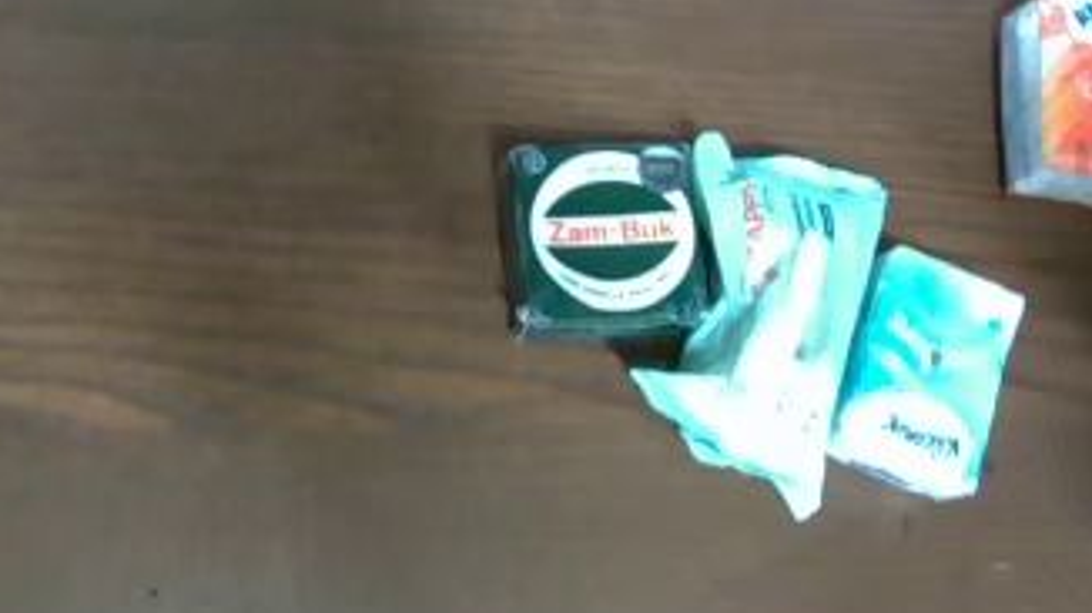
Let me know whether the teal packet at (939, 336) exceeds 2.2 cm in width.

Yep.

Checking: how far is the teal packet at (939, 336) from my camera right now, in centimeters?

It's 36.3 cm away.

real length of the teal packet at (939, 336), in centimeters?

Looks like 7.7 cm.

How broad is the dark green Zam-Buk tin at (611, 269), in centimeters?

Somewhere near 6.4 cm.

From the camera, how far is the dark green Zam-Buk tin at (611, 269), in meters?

0.361 m, roughly.

